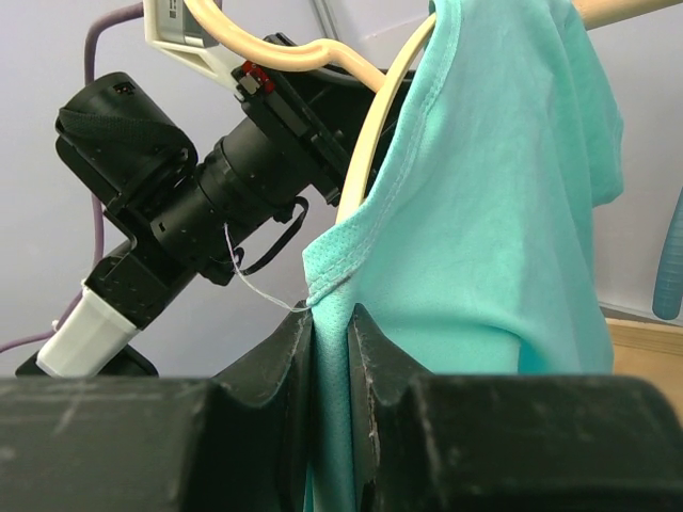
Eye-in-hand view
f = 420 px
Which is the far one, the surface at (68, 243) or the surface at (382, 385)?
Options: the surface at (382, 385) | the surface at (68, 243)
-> the surface at (68, 243)
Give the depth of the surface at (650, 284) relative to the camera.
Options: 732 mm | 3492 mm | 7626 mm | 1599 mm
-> 732 mm
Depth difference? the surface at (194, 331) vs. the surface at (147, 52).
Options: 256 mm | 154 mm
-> 154 mm
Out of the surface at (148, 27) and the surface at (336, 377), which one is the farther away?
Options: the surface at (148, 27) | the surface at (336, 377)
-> the surface at (148, 27)
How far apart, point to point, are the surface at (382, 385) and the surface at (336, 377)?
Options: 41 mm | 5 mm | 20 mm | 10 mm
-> 41 mm
